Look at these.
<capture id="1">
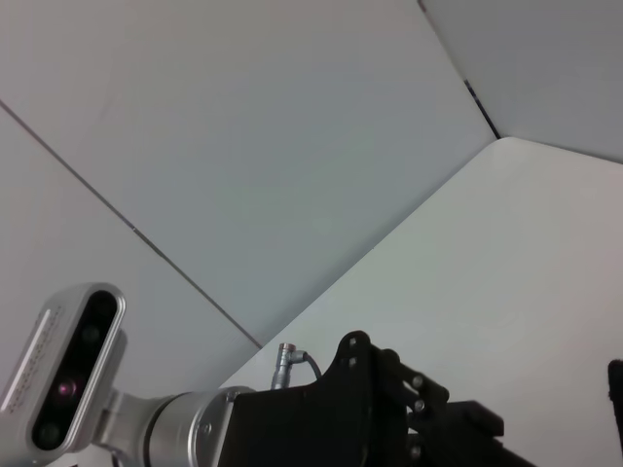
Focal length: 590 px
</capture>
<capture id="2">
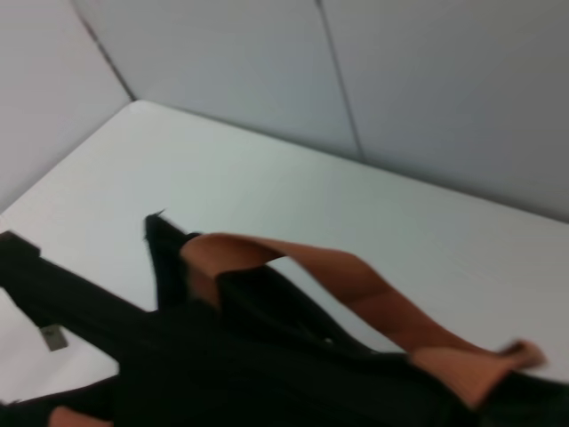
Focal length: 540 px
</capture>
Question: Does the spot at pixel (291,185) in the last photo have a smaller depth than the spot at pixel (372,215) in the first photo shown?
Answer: Yes

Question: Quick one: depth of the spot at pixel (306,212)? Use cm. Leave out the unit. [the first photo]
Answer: 70.9

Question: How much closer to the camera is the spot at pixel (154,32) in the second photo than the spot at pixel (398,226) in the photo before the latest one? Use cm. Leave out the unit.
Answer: 10.0

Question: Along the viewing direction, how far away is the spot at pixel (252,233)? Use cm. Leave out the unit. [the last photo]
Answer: 52.8

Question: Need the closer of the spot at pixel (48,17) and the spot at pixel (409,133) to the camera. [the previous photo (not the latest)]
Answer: spot at pixel (48,17)

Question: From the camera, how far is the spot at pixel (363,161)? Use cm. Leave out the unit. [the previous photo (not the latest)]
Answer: 71.3

